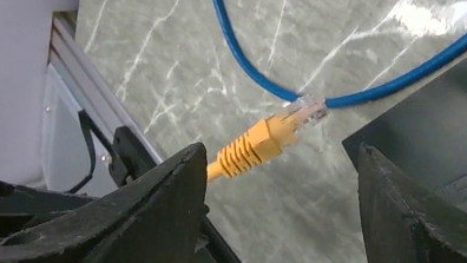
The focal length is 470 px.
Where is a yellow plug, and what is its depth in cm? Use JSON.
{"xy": [273, 132], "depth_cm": 15.9}
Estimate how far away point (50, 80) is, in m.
0.608
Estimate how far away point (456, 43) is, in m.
0.219
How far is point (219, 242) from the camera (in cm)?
39.4
